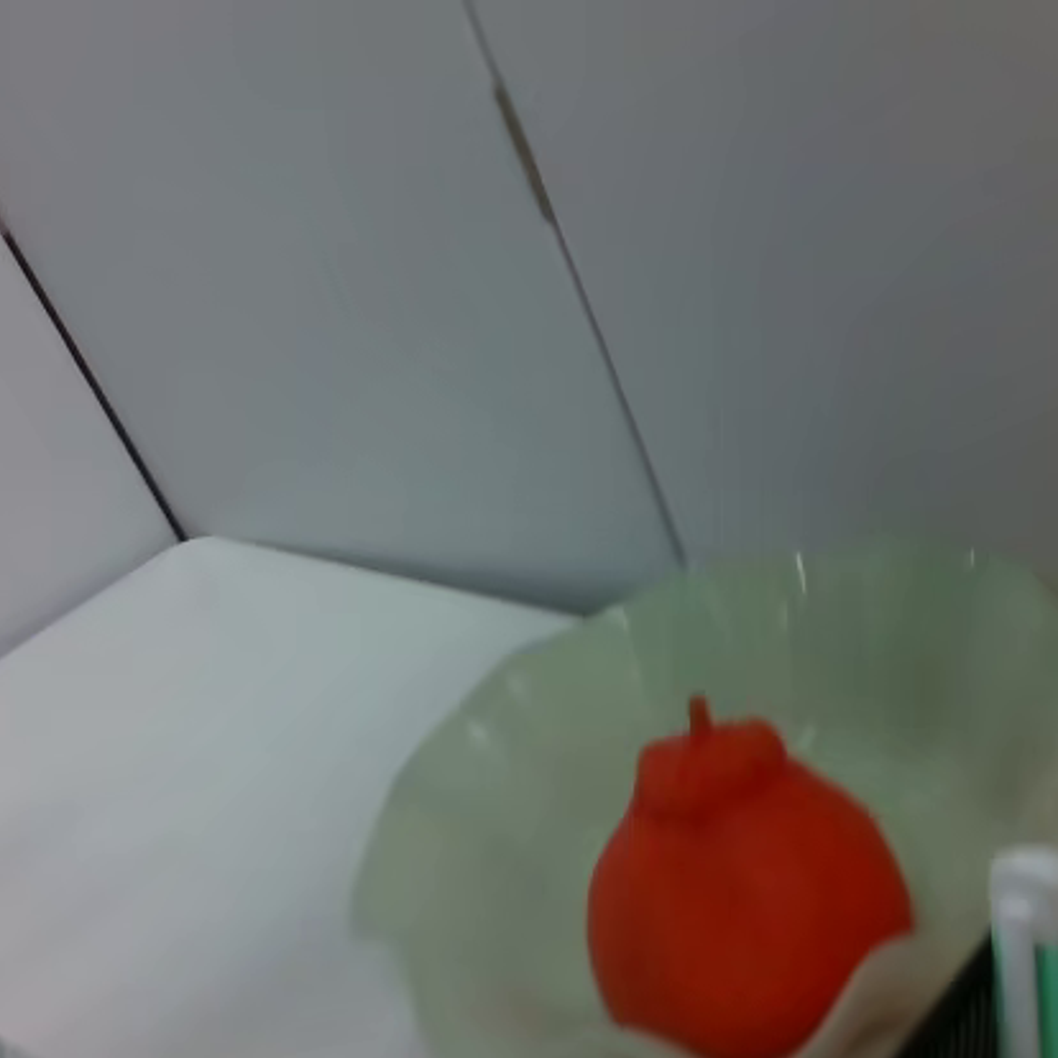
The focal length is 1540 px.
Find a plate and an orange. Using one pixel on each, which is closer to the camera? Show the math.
Plate: pixel (448, 847), depth ≈ 46.6 cm
Orange: pixel (739, 895), depth ≈ 38.2 cm
Depths: 38.2 < 46.6
Closer to the camera: orange
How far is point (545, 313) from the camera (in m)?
0.559
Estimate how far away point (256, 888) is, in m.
0.556
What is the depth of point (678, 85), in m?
0.453
